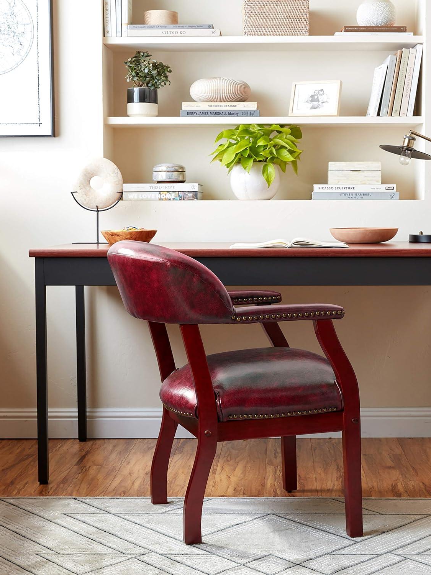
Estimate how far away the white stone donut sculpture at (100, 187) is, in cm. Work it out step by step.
Opposite edges: (98, 158), (98, 210)
Actual size ≈ 20.1 cm
Size in the image = 210 − 158 = 52 px
Focal length ≈ 650 px
Distance = focal length × actual size / size in the image = 650 × 20.1 / 52 = 251.3 cm
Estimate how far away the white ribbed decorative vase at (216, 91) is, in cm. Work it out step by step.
Opposite edges: (189, 89), (250, 90)
Actual size ≈ 24.8 cm
Size in the image = √((250 − 189)² + (90 − 89)²) = 61 px
Distance = focal length × actual size / size in the image = 650 × 24.8 / 61 = 264.3 cm
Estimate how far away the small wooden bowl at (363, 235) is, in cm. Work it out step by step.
Opposite edges: (330, 232), (397, 232)
Actual size ≈ 23.8 cm
Size in the image = 397 − 330 = 67 px
Distance = focal length × actual size / size in the image = 650 × 23.8 / 67 = 230.9 cm
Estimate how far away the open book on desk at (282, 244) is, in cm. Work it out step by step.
Opposite edges: (229, 245), (347, 244)
Actual size ≈ 38.6 cm
Size in the image = √((347 − 229)² + (245 − 244)²) = 118 px
Distance = focal length × actual size / size in the image = 650 × 38.6 / 118 = 212.6 cm
